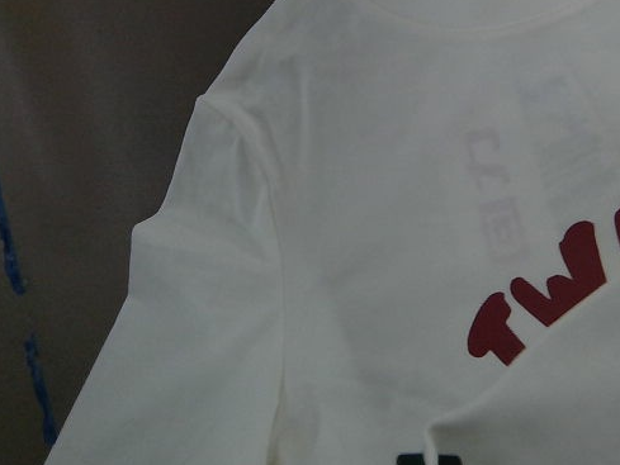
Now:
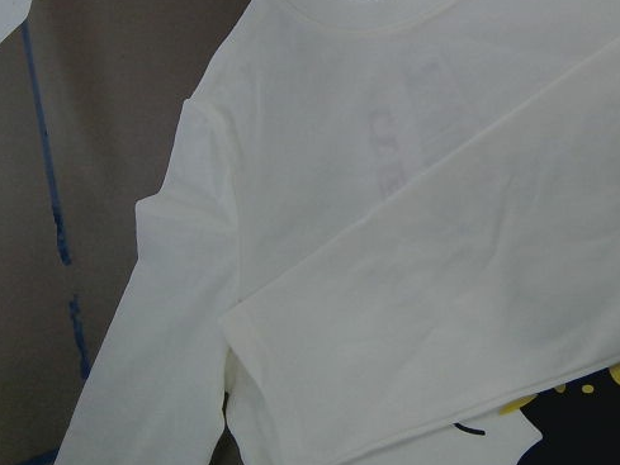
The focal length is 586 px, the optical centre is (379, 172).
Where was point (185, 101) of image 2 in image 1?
[199, 98]
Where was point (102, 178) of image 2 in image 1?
[72, 187]
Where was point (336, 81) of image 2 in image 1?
[420, 90]
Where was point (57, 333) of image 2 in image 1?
[8, 383]
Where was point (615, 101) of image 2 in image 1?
out of view
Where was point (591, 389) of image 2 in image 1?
out of view
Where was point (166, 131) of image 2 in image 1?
[169, 133]
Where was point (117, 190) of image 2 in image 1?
[95, 205]
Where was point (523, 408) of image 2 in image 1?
out of view
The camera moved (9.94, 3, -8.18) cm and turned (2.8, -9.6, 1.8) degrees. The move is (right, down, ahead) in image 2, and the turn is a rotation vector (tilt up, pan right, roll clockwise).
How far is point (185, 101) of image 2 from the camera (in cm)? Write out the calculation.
In image 1: (199, 98)
Lens distortion: small
Corrected for the turn = (199, 98) rotated by (-2.8, 9.6, -1.8) degrees = (301, 133)
Parallax in x = 301 - 185 = 116 px
Pixels from centre = 301 - 379 = -78 px
Depth = (focal length * move right - pixels from centre * move ahead) / parallax = (586 * 9.94 - (-78) * (-8.18)) / 116 = (5824.84 - 638.04) / 116 = 5186.8 / 116 = 44.7 cm
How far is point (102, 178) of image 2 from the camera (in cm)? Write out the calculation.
In image 1: (72, 187)
Lens distortion: small
Corrected for the turn = (72, 187) rotated by (-2.8, 9.6, -1.8) degrees = (188, 221)
Parallax in x = 188 - 102 = 86 px
Pixels from centre = 188 - 379 = -191 px
Depth = (focal length * move right - pixels from centre * move ahead) / parallax = (586 * 9.94 - (-191) * (-8.18)) / 86 = (5824.84 - 1562.38) / 86 = 4262.46 / 86 = 49.6 cm
